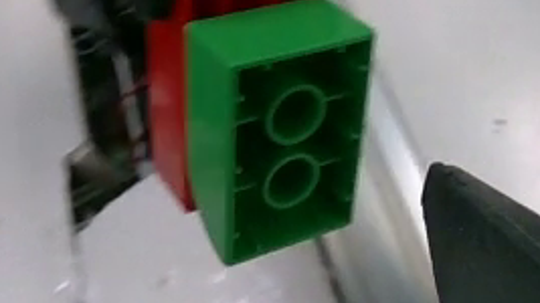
Before the grasp: does the green brick at pixel (278, 75) fit within a 5 centimeters grip aperture?
yep
The green brick at pixel (278, 75) — how long is it? Give it in centimetres.
5.2
Looking at this photo, what's the depth of the green brick at pixel (278, 75)? Give it in centimetres.
15.5
